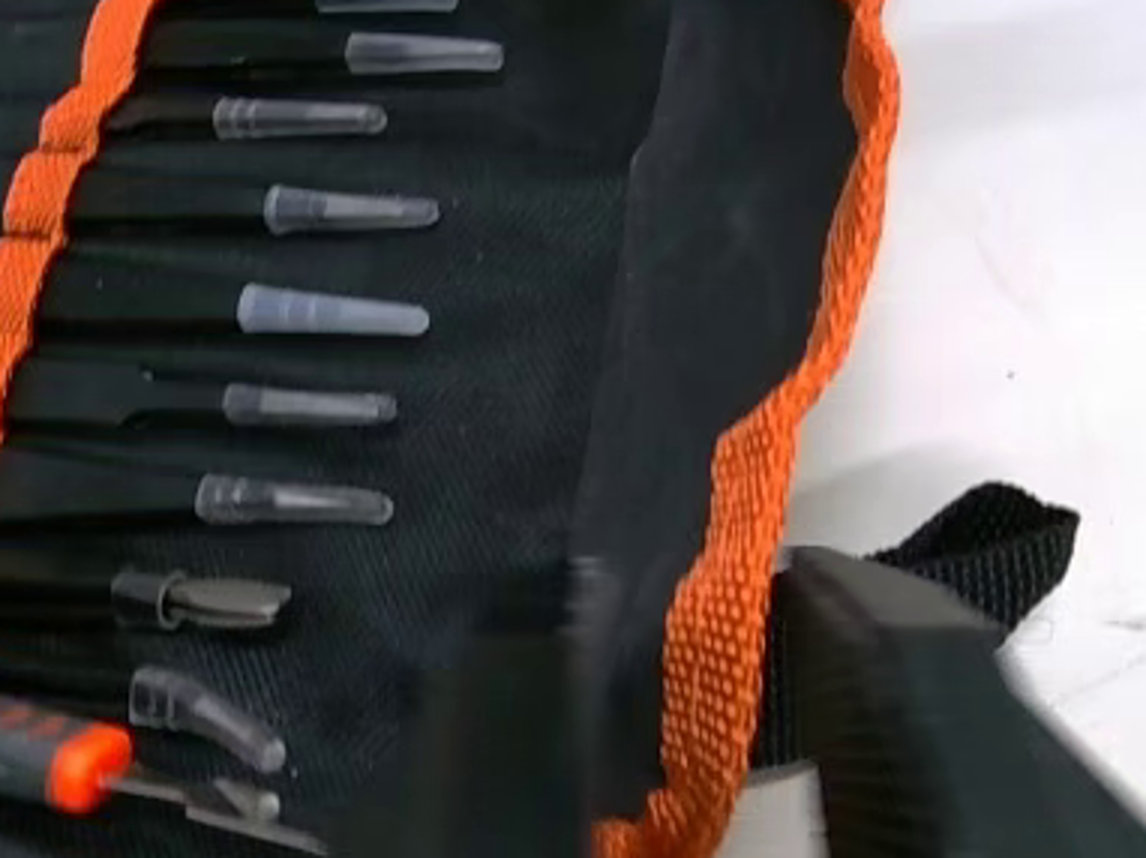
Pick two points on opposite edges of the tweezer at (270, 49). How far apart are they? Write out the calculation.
Real span ≈ 5.3 cm
Edge pixels: (145, 42), (502, 62)
Span in the image = √((502 − 145)² + (62 − 42)²) = 358 px
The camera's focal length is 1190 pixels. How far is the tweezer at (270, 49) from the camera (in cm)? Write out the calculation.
Distance = focal length × real span ÷ span in the image = 1190 × 5.3 ÷ 358 = 17.6 cm
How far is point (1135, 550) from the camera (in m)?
0.124
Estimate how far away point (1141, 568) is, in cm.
12.3
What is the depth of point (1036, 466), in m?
0.130
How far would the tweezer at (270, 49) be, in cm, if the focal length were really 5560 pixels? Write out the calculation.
Distance = focal length × real span ÷ span in the image = 5560 × 5.3 ÷ 358 = 82.3 cm
